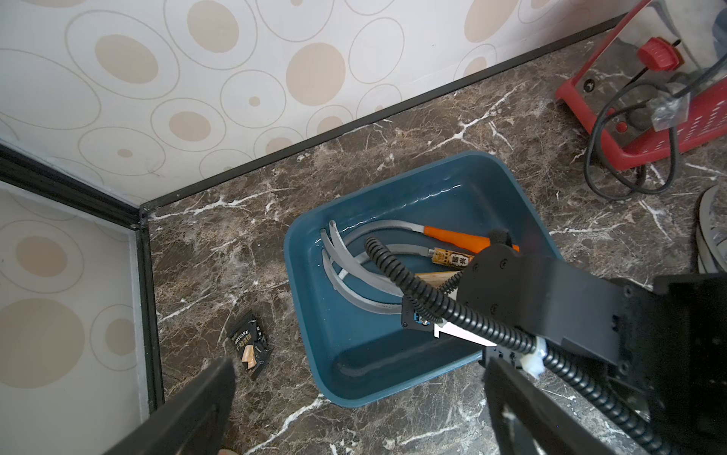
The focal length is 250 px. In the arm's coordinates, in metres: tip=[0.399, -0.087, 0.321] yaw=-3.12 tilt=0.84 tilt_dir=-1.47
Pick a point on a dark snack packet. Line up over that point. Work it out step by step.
Dark snack packet: at (250, 349)
Going straight down, the gripper lands at: (377, 342)
Error right in the image ≈ -0.187 m
Error up in the image ≈ -0.009 m
Image right, in the arm's axes = (cos(yaw), sin(yaw)) = (cos(-3.12), sin(-3.12)) = (-1.000, -0.022)
Image up, in the arm's axes = (-sin(yaw), cos(yaw)) = (0.022, -1.000)
Move = error right × image right + error up × image up = -0.187 × (-1.000, -0.022) + (-0.009) × (0.022, -1.000) = (0.187, 0.013) m
New position = tip + move = (0.399, -0.087) + (0.187, 0.013) = (0.586, -0.074) m
Length of the move = √(0.187² + 0.013²) = 0.187 m
Already lined up (within 0.02 m)? 0.187 ≥ 0.02, so no
